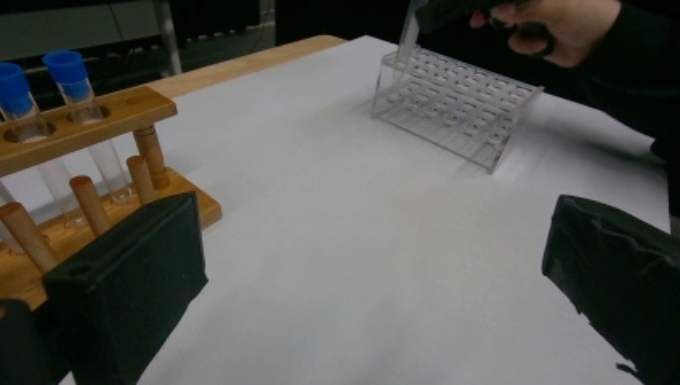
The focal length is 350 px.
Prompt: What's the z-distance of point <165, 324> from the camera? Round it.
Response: Roughly 7 cm.

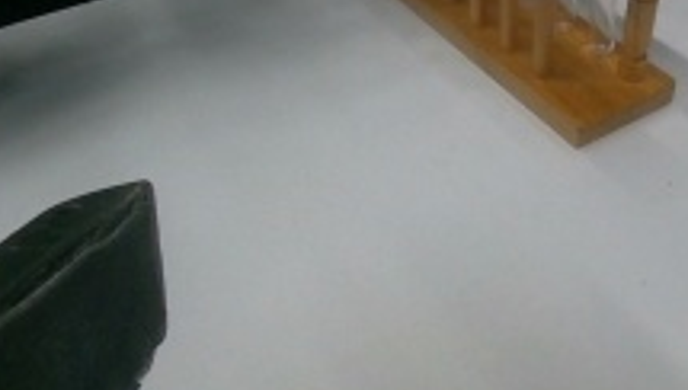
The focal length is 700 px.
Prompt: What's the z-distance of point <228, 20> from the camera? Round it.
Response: Roughly 46 cm.

